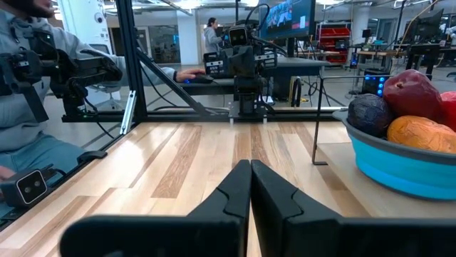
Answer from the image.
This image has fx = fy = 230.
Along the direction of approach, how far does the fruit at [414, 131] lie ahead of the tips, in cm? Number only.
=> 16.4
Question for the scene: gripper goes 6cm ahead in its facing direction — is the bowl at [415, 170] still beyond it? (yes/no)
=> yes
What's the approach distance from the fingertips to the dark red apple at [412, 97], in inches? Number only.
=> 8.0
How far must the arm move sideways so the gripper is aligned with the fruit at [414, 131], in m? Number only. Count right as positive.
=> 0.214
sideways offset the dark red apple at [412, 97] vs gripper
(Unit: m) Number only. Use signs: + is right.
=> 0.231
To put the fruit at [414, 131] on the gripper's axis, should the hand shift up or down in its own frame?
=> down
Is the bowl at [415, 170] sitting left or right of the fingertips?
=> right
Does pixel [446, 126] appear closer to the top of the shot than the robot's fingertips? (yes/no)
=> yes
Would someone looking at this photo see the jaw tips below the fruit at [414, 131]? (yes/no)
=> yes
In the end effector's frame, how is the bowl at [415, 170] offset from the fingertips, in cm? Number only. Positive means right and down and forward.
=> (21.4, 8.7, 14.5)
